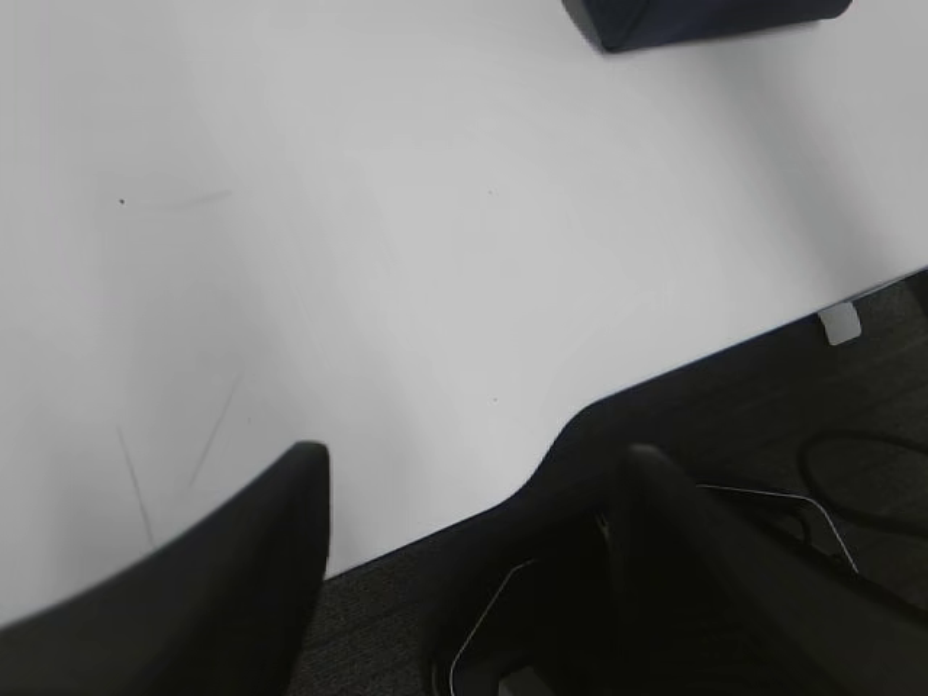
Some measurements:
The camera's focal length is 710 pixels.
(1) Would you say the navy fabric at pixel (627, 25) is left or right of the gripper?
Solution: right
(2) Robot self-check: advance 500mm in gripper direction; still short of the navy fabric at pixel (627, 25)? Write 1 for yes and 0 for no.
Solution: 0
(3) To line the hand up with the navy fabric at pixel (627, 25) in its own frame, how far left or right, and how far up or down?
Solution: right: 74mm; up: 83mm
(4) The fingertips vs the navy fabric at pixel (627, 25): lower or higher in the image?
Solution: lower
